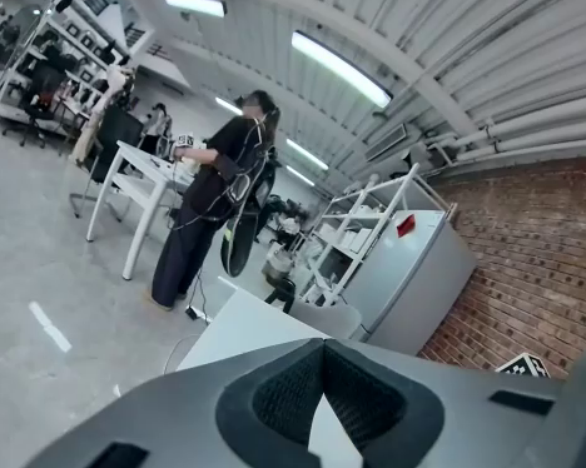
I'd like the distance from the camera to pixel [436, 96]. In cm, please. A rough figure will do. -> roughly 130 centimeters
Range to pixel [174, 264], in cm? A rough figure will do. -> roughly 113 centimeters
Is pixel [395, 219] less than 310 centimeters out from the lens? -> yep
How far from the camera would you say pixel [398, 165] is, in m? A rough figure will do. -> roughly 2.58 meters
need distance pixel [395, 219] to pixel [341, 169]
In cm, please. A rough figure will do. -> roughly 334 centimeters
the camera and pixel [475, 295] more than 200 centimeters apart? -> nope
